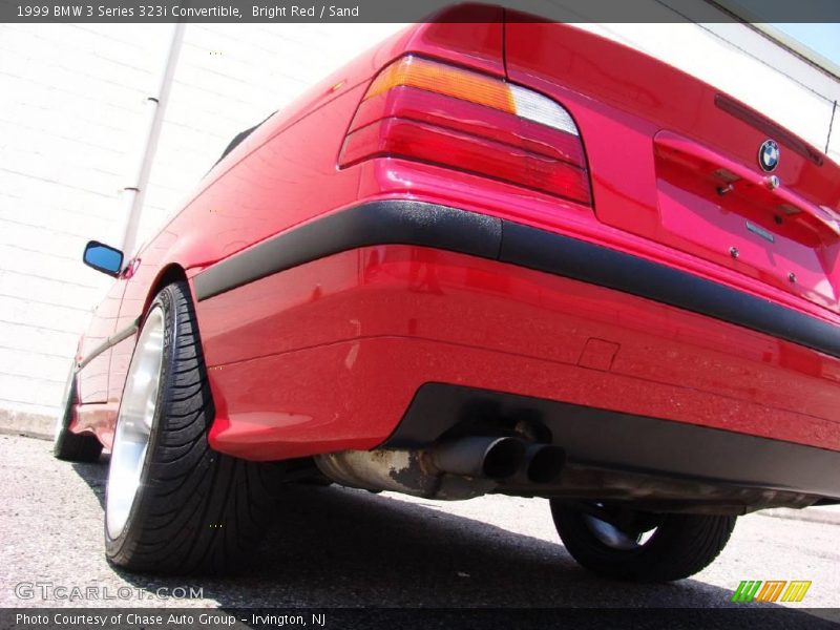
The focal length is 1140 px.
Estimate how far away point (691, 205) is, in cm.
206.7
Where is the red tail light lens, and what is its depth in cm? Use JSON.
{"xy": [469, 128], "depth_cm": 184.9}
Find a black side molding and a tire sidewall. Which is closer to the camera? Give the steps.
Black side molding: pixel (357, 236), depth ≈ 179.8 cm
Tire sidewall: pixel (156, 420), depth ≈ 224.2 cm
Comparison: 179.8 < 224.2
Answer: black side molding
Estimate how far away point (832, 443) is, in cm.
219.7
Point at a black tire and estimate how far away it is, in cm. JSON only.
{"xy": [189, 471], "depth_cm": 219.7}
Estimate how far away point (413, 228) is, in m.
1.757
